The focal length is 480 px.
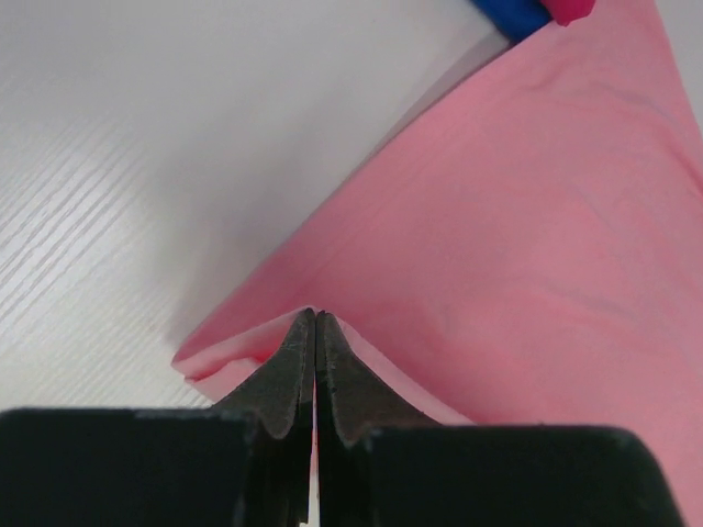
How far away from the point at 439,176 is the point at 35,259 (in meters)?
0.201

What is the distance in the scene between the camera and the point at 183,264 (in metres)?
0.217

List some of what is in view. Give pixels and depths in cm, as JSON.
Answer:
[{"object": "pink cloth", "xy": [527, 242], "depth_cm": 29.2}]

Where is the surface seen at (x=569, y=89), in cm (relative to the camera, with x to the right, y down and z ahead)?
(12.8, -10.3, 28.9)

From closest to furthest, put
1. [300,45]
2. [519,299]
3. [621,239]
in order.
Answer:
1. [300,45]
2. [519,299]
3. [621,239]

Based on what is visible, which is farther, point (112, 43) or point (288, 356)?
point (112, 43)

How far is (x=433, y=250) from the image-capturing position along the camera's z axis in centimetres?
26.8

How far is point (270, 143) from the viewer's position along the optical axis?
226 mm

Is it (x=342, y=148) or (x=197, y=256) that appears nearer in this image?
(x=197, y=256)

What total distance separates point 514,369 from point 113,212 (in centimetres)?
24.5

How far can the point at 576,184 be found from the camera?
0.301m

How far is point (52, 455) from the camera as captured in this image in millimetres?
31

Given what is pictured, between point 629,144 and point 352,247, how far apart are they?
7.87 inches

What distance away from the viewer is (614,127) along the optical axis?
12.06 inches

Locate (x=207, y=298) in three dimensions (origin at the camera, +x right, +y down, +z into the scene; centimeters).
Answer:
(-7.0, 1.7, 22.4)

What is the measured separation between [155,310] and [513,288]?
0.204 metres

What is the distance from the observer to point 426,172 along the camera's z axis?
0.260 meters

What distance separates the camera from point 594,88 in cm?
29.6
